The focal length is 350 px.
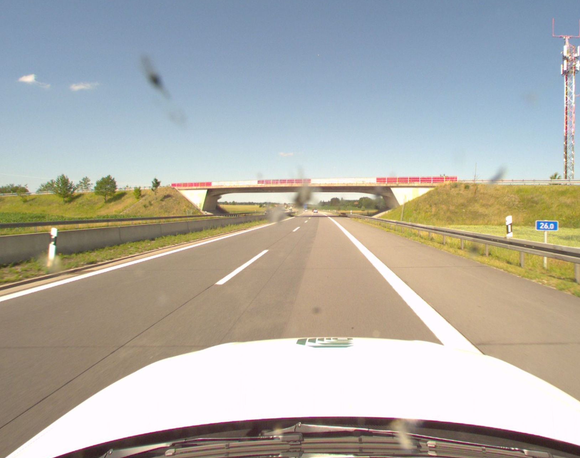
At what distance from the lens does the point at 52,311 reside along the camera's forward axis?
585cm

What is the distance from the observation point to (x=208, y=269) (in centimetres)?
943

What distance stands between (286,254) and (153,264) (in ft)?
13.5

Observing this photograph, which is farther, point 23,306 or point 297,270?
point 297,270

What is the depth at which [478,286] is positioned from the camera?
645 cm

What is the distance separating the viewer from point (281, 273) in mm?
8472

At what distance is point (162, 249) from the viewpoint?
14.8m

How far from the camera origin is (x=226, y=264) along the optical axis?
10240mm

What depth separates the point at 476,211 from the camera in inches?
1700

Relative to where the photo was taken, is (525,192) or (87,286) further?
(525,192)

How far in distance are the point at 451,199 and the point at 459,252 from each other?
39.8m

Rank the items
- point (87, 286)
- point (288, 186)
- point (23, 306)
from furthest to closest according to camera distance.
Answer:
point (288, 186) > point (87, 286) > point (23, 306)

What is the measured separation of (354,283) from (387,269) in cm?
206

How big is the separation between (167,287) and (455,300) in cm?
547

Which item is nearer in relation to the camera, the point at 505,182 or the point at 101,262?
the point at 101,262

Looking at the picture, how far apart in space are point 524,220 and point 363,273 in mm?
40362

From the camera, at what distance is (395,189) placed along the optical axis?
56792 mm

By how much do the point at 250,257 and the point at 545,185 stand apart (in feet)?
160

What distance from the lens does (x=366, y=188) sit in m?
62.1

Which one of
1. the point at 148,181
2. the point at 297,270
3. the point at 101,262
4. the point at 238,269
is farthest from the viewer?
the point at 148,181

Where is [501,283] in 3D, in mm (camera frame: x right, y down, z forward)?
(4217, 1063, 6595)

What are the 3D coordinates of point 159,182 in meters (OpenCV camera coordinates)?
(-29.35, -10.78, 81.48)

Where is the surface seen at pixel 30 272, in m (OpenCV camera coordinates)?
(-6.31, 1.03, 9.19)
